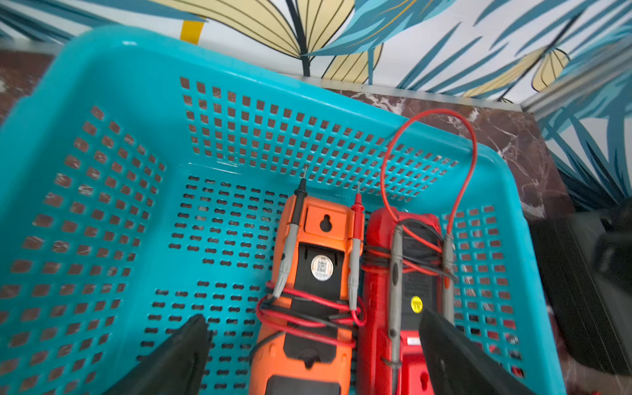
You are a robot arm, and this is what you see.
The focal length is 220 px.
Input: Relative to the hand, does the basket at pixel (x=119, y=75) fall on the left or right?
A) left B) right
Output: A
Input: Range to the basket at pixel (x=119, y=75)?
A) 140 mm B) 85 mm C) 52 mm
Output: A
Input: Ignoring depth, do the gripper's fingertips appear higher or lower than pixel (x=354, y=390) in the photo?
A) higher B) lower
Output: A
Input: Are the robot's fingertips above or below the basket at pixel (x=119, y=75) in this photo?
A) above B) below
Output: B
